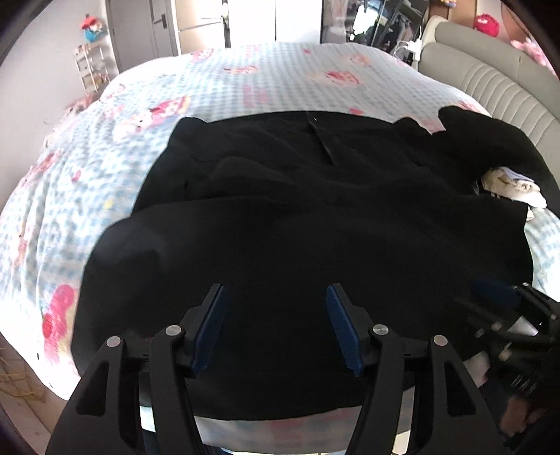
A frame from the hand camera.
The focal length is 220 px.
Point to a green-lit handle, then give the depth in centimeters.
There isn't a green-lit handle in this view.

Is a large black garment visible?
Yes.

From the camera, how far is the surface at (335, 140) in centimeters?
Depth: 30.5 cm.

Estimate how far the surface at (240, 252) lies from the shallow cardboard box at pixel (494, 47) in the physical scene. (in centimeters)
I can't see the shallow cardboard box here.

